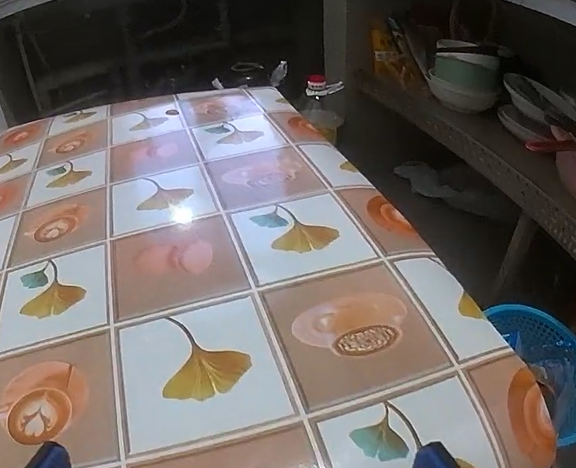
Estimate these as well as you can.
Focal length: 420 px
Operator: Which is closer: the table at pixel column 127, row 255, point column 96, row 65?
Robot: the table at pixel column 127, row 255
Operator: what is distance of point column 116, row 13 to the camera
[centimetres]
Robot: 123.0 cm
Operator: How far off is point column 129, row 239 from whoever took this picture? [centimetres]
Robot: 32.5 cm
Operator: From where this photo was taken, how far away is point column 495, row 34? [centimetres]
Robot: 110.8 cm
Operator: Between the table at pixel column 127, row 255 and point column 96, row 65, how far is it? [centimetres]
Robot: 143.4 cm
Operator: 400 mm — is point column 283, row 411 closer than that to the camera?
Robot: yes
